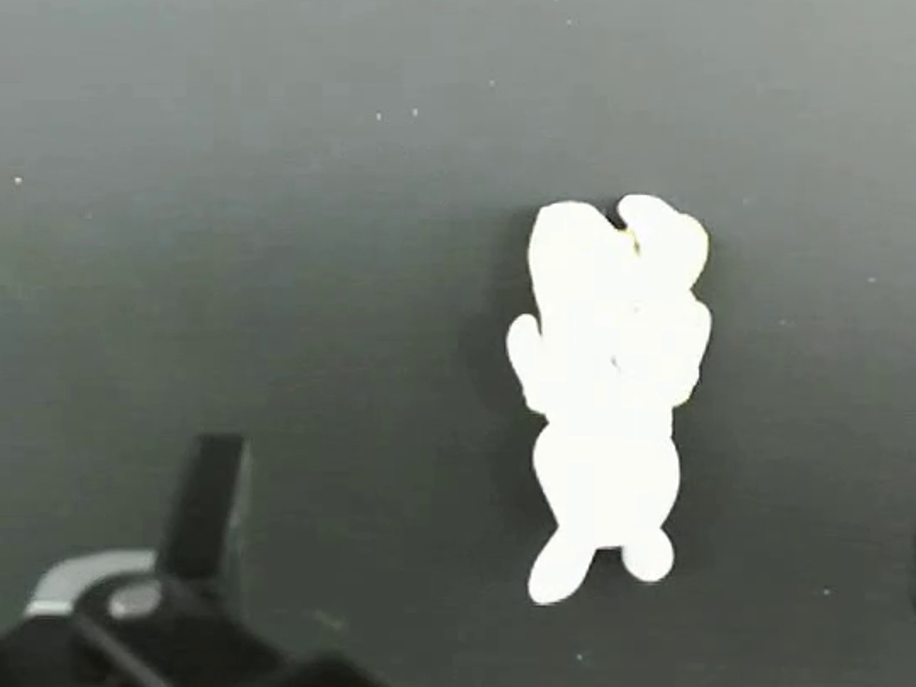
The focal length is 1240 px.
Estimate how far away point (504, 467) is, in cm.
32.2
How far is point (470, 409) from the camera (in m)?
0.32
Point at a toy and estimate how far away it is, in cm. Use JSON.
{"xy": [609, 382], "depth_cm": 29.3}
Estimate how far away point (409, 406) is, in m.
0.32
